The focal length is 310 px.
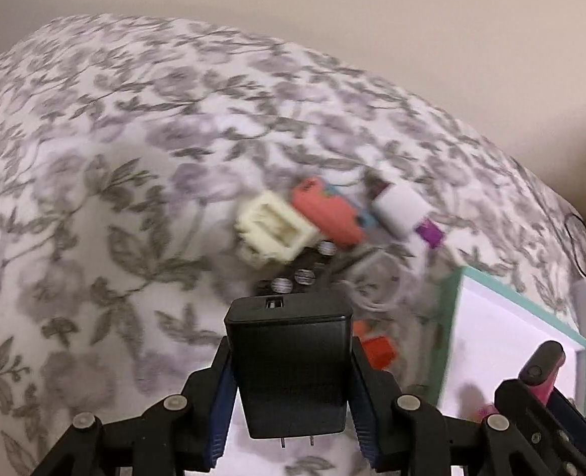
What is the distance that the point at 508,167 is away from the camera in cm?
41.7

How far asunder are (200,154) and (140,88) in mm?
153

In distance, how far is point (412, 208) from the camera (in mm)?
265

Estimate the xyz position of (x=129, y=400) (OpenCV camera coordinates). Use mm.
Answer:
(-111, 108, 167)

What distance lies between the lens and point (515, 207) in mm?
367

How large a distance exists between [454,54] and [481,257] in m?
0.323

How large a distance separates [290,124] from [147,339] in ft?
0.825

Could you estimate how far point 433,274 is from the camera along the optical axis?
273 millimetres

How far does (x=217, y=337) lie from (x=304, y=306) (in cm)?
12.5

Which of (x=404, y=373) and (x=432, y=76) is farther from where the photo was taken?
(x=432, y=76)

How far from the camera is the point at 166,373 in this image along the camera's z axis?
183mm

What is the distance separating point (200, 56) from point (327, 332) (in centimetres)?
42.7

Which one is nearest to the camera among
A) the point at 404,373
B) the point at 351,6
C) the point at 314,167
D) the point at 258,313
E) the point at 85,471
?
the point at 85,471

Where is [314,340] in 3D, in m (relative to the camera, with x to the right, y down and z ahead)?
(0.007, 0.033, 0.095)

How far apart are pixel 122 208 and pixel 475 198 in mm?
393

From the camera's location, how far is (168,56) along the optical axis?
1.188 feet

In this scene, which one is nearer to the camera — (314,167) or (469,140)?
(314,167)

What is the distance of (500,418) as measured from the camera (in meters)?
0.060

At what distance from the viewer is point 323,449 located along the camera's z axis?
0.589ft

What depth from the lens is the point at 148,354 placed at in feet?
0.611

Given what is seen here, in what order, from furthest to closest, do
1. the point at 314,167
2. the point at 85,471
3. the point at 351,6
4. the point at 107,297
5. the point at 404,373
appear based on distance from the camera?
1. the point at 351,6
2. the point at 314,167
3. the point at 404,373
4. the point at 107,297
5. the point at 85,471

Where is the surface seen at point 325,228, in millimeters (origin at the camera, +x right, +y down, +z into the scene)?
(27, -8, 257)

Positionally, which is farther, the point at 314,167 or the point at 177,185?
the point at 314,167
